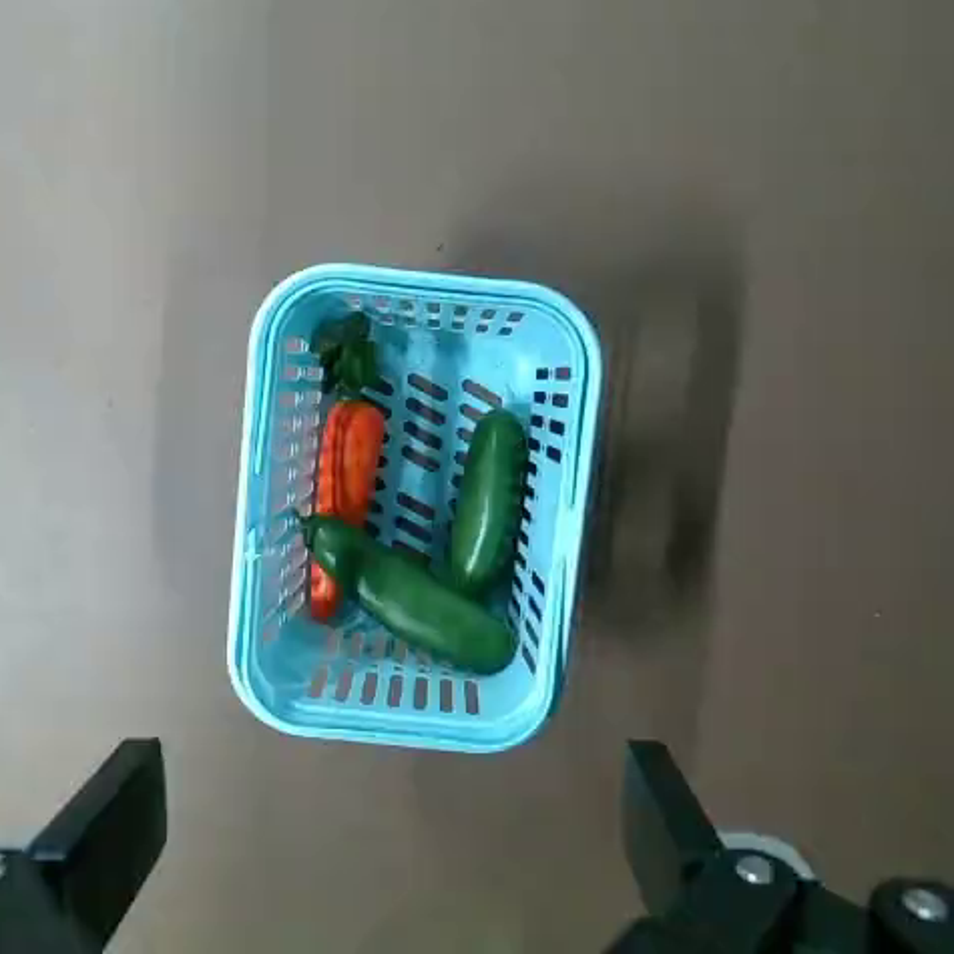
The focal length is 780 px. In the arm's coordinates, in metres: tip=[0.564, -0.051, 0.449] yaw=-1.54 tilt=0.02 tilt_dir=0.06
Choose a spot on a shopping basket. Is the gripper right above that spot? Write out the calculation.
Shopping basket: pixel (400, 505)
Spot straight below the gripper: (433, 490)
Error right in the picture ≈ -0.025 m
Error up in the picture ≈ -0.011 m
Picture right, in the arm's axes = (cos(yaw), sin(yaw)) = (cos(-1.54), sin(-1.54)) = (0.031, -1.000)
Picture up, in the arm's axes = (-sin(yaw), cos(yaw)) = (1.000, 0.031)
Move = error right * picture right + error up * picture up = -0.025 * (0.031, -1.000) + (-0.011) * (1.000, 0.031) = (-0.012, 0.025) m
Target = tip + move = (0.564, -0.051) + (-0.012, 0.025) = (0.552, -0.026) m
Length of the move = sqrt((-0.012)^2 + 0.025^2) = 0.028 m
Lined up (within 0.02 m)? 0.028 >= 0.02, so no
